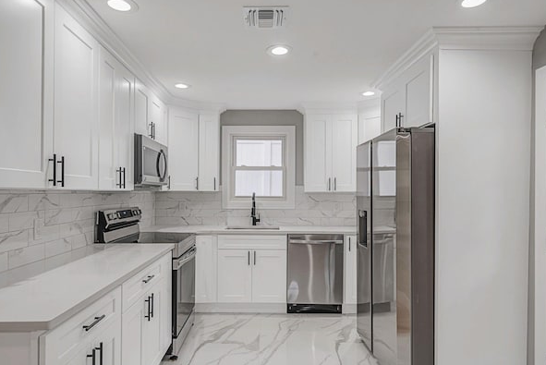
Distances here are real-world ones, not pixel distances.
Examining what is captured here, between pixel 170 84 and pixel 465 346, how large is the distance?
331 centimetres

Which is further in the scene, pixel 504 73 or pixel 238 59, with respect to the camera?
pixel 238 59

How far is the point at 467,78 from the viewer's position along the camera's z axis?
2.48 m

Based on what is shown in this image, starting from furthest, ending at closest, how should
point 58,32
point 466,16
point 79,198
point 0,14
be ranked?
point 79,198 > point 466,16 > point 58,32 > point 0,14

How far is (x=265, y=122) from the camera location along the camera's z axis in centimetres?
489

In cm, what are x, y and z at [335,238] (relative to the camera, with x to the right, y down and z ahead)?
(69, 62, 414)

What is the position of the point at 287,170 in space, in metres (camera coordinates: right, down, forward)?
(0.19, -0.15, 4.87)

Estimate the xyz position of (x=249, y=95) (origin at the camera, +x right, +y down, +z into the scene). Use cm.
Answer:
(-25, -94, 415)

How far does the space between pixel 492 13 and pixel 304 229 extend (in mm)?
2746

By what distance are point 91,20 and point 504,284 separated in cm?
302

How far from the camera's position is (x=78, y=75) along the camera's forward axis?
211 cm

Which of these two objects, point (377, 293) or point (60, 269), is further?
point (377, 293)

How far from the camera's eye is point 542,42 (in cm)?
238

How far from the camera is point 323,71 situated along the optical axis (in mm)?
3287

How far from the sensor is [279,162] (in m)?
4.94

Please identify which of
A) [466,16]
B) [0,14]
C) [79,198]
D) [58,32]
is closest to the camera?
[0,14]

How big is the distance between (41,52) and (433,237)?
7.88 feet

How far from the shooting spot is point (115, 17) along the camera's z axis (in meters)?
2.27

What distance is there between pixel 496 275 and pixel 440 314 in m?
0.45

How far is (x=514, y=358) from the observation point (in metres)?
2.44

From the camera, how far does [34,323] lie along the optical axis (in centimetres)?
128

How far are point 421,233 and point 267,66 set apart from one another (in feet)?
5.86

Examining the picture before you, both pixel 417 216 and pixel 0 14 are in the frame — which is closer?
pixel 0 14
